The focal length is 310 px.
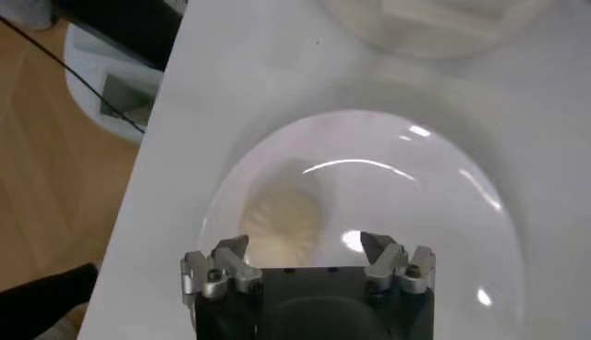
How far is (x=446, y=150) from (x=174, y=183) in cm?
29.6

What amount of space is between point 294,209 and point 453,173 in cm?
16.8

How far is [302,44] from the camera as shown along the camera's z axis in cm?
35.2

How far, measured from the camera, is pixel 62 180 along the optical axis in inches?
44.57

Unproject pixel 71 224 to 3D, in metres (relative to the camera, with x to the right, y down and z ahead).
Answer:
(-0.841, 0.180, 1.121)

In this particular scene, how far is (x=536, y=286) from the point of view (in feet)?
1.040

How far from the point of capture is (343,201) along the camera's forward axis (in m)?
0.327

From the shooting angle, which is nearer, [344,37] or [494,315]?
[494,315]

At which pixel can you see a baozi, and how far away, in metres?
(283,221), 0.319 metres

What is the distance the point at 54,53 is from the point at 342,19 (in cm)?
129.4

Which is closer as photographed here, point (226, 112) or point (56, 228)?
point (226, 112)

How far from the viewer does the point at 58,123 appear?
114.5cm

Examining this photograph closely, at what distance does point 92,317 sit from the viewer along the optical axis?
13.31 inches

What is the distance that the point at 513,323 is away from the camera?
0.973 feet

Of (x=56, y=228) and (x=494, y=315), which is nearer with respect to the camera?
(x=494, y=315)

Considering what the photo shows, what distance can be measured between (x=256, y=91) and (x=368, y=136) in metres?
0.138

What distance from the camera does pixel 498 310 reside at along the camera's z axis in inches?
11.84

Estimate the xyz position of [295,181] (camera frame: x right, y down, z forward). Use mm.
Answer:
(-2, 6, 324)
